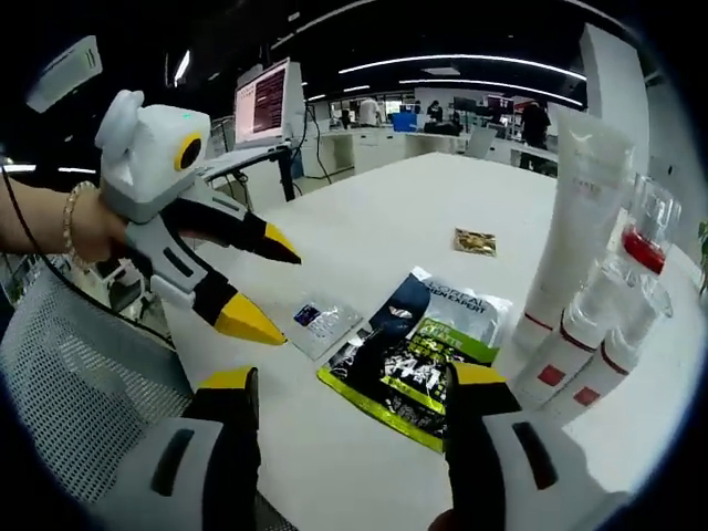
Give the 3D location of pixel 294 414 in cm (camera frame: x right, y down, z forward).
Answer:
(-4.1, 10.8, 14.2)

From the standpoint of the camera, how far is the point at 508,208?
15.69 inches

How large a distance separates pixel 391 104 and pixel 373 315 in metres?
5.88

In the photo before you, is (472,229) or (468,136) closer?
(472,229)

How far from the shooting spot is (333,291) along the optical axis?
0.25 metres

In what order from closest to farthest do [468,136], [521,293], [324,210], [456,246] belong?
[521,293] → [456,246] → [324,210] → [468,136]

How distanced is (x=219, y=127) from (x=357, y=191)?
504.0 cm

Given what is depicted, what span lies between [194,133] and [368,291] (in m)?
0.21

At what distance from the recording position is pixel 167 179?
0.10 m

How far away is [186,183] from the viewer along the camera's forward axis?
0.452ft

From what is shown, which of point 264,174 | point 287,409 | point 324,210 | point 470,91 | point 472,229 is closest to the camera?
point 287,409

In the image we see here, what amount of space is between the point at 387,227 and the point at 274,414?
30.5cm

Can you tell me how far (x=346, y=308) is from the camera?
9.02 inches

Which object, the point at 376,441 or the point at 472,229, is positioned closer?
the point at 376,441

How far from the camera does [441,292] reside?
0.742ft

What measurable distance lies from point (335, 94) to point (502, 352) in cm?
593.0

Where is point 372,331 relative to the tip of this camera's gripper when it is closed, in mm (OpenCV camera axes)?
(7, 2, 70)

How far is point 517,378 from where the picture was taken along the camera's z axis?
13.5 cm

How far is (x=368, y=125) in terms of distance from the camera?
3937 millimetres

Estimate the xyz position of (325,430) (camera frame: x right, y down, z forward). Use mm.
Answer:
(-17, 113, 131)

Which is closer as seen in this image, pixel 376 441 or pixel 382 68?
pixel 376 441

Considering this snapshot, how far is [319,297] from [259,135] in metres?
0.57

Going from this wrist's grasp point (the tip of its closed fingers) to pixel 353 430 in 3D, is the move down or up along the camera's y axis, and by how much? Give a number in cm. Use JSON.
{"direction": "down", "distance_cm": 5.6}

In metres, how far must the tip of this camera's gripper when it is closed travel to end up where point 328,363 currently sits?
0.06

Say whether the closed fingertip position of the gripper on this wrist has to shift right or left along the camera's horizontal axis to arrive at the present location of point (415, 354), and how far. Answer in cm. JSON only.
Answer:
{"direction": "right", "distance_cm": 3.9}

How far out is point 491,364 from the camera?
14.9 cm

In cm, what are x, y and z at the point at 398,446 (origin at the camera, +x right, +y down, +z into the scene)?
(3.1, 11.7, 11.6)
